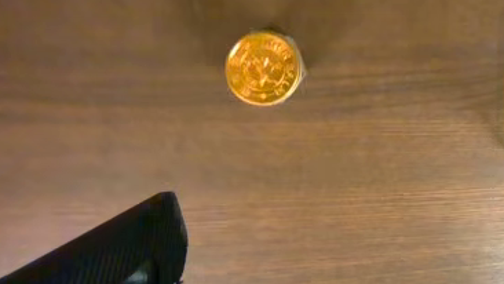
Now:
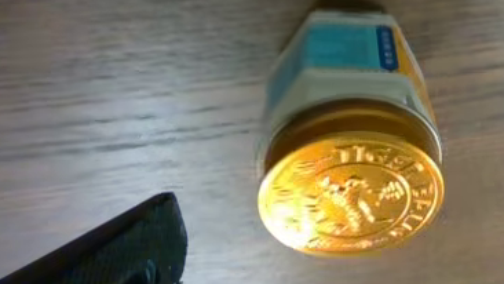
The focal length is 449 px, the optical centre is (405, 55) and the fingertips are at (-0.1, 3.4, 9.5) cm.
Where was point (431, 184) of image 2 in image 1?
[292, 60]
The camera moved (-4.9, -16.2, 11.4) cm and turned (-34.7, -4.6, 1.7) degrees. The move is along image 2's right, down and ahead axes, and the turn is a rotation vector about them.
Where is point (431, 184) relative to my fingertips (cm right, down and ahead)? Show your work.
In image 1: (292, 60)
Lens distortion: small
With the camera's turn undone = (292, 60) rotated by (34.7, 4.6, -1.7) degrees = (308, -242)
Shift in y = -242 - 184 = -426 px
Pixels from centre = -242 - 55 = -297 px
Depth = (focal length × move down - pixels from centre × move ahead) / shift = (449 × (-16.2) - (-297) × 11.4) / (-426) = (-7273.8 - (-3385.8)) / (-426) = -3888 / (-426) = 9.1 cm
Right of the camera = (x - centre x) × depth / focal length = (431 - 405) × 9.1 / 449 = 0.5 cm
Down from the camera = (y - centre y) × depth / focal length = (184 - 55) × 9.1 / 449 = 2.6 cm
From the fingertips = (right, down, depth) - fingertips = (0.5, 2.6, 9.1) - (-0.1, 3.4, 9.5) = (0.6, -0.8, -0.4) cm
Between the fingers? yes
